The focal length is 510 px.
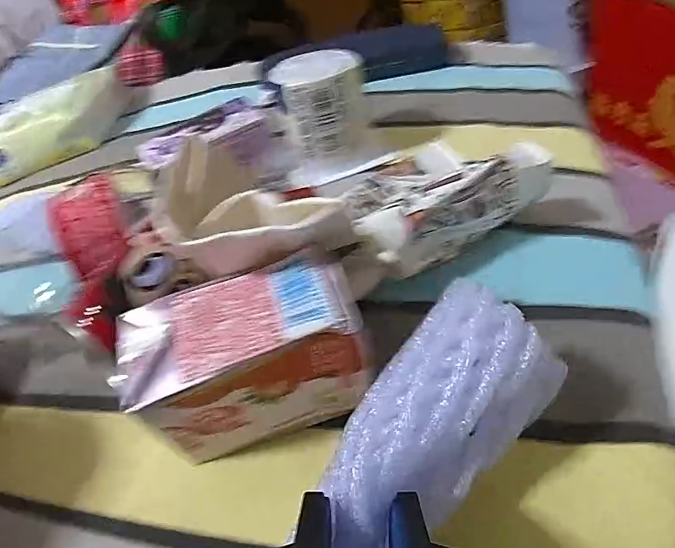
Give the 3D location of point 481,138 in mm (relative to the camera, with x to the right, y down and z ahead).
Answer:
(79, -79, 274)

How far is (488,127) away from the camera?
0.929 ft

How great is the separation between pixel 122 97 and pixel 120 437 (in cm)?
35.8

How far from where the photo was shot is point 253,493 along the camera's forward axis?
15.0cm

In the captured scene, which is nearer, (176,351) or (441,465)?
(441,465)

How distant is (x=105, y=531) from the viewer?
14.8cm

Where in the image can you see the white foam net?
(431, 407)

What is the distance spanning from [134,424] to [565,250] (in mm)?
189

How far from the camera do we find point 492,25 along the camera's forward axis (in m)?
0.930

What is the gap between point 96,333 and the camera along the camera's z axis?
0.159 meters

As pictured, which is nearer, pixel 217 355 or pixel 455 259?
pixel 217 355

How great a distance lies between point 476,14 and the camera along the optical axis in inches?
35.75

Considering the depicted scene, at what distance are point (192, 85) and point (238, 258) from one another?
0.330 meters

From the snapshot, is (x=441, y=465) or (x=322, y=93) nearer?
(x=441, y=465)

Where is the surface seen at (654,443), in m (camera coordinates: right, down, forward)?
(0.103, 0.050, 0.133)

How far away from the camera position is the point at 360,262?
17.2 centimetres

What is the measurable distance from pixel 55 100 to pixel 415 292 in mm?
350

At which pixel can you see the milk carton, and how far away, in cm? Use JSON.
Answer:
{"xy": [249, 366], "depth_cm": 13.6}

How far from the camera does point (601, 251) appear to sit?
19.7 centimetres
